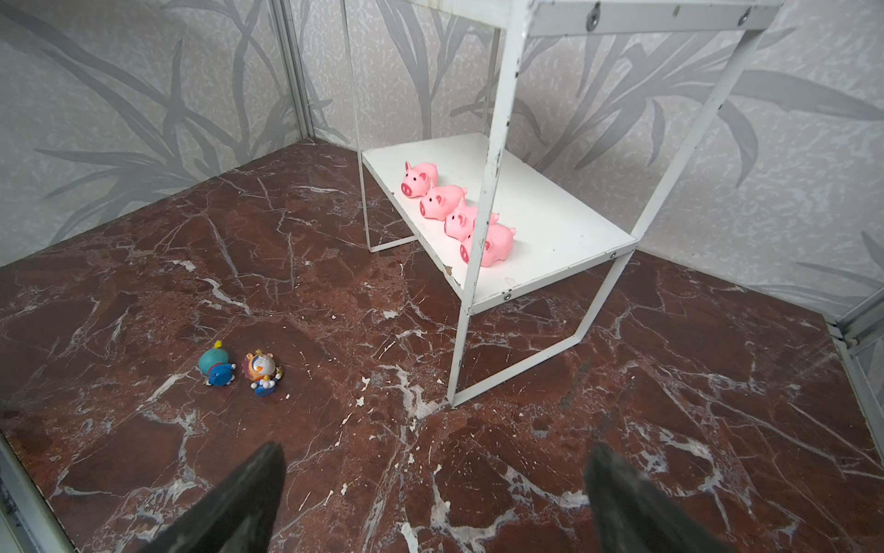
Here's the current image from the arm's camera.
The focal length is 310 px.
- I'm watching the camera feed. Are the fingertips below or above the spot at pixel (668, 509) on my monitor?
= above
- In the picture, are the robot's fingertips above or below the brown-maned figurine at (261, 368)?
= below
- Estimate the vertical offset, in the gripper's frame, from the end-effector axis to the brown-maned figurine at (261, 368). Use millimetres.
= down: 157
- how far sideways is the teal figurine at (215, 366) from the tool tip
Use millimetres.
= left: 242
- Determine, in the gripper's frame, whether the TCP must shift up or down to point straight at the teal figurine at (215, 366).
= down
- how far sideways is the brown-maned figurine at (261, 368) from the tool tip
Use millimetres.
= left: 189
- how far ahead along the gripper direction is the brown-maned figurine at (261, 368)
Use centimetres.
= 21.3
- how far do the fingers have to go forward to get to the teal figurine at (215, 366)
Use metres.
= 0.216
